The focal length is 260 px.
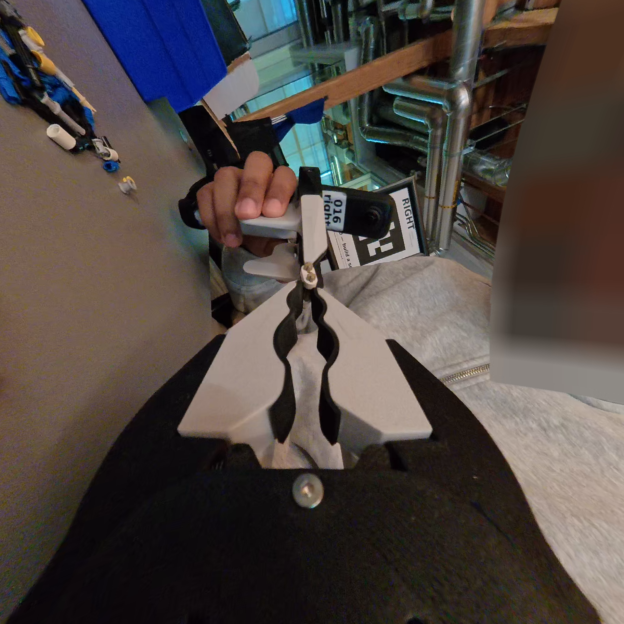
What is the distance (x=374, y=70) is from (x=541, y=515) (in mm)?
3200

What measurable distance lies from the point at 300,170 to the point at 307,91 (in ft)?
9.252

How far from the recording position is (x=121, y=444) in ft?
0.202

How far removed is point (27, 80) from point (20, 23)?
0.042 meters

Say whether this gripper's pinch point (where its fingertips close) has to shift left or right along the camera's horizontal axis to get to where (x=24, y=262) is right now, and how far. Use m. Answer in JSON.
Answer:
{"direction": "left", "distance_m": 0.100}

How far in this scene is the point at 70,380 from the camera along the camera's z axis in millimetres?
90

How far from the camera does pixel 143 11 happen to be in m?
0.253

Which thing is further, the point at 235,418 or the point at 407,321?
the point at 407,321

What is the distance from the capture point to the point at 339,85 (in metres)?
2.350

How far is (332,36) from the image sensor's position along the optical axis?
423.1 centimetres

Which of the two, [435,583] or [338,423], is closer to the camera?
[435,583]

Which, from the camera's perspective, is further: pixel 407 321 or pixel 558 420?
pixel 407 321

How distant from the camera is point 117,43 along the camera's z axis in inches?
10.43

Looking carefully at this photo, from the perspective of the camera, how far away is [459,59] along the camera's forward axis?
83.47 inches

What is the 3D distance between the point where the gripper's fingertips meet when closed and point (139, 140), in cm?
23.2

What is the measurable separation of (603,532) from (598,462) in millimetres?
47

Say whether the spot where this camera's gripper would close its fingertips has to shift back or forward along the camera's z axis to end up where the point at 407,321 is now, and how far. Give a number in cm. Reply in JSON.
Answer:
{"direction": "forward", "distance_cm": 15.4}

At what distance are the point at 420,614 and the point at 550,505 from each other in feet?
0.730

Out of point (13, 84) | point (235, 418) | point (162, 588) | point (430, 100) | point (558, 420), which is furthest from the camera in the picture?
point (430, 100)

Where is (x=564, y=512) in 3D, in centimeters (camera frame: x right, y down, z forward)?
(16.9, 13.4, 17.5)

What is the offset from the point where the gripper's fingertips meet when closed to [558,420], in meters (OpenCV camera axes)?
(0.204, 0.104, 0.064)

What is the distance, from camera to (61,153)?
0.132 metres

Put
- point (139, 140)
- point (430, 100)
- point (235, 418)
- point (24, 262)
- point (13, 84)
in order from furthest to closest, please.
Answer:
1. point (430, 100)
2. point (139, 140)
3. point (13, 84)
4. point (24, 262)
5. point (235, 418)

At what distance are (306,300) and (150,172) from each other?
0.203m

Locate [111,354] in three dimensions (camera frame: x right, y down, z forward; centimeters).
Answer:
(-8.5, 1.8, 11.1)

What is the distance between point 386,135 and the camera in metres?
3.409

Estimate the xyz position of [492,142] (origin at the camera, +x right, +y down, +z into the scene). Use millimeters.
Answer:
(1819, -1705, 2638)
